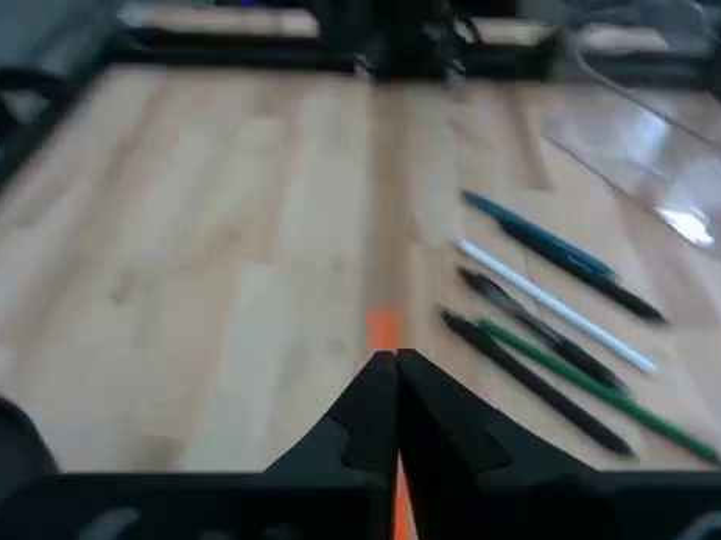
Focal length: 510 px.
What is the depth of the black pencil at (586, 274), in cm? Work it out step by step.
Real size ≈ 14.2 cm
Edges: (501, 221), (665, 323)
Size in the image = sqrt((665 - 501)^2 + (323 - 221)^2) = 193 px
Depth = focal length * real size / size in the image = 510 * 14.2 / 193 = 37.5 cm
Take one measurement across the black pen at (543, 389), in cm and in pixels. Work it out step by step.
Real size ≈ 14.2 cm
Edges: (441, 310), (629, 456)
Size in the image = sqrt((629 - 441)^2 + (456 - 310)^2) = 238 px
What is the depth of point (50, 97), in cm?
53.0
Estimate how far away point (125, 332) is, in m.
0.344
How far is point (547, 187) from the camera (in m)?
0.466
